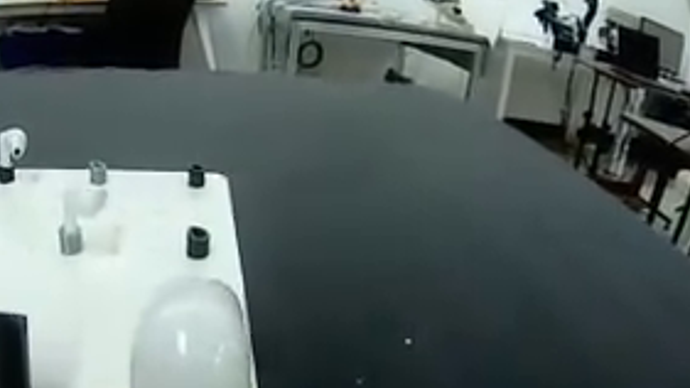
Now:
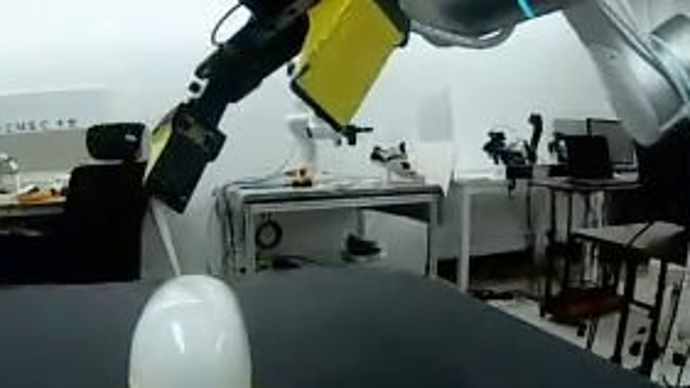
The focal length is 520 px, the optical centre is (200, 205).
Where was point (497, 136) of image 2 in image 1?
[550, 6]
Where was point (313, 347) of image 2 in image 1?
[389, 150]
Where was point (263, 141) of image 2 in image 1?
out of view
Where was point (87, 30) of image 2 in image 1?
out of view
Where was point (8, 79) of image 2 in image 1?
out of view
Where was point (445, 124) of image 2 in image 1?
out of view
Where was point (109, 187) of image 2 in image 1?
out of view
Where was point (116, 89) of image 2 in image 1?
out of view
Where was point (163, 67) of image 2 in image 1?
out of view
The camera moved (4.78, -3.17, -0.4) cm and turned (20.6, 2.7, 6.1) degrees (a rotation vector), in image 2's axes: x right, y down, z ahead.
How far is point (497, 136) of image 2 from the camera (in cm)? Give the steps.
Same point in image 1: (550, 6)
Lens distortion: too large to triangulate
Depth by eye: about 268.5 cm
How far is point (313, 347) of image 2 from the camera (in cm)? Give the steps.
Same point in image 1: (389, 150)
Lens distortion: too large to triangulate
Depth by eye: about 43.0 cm
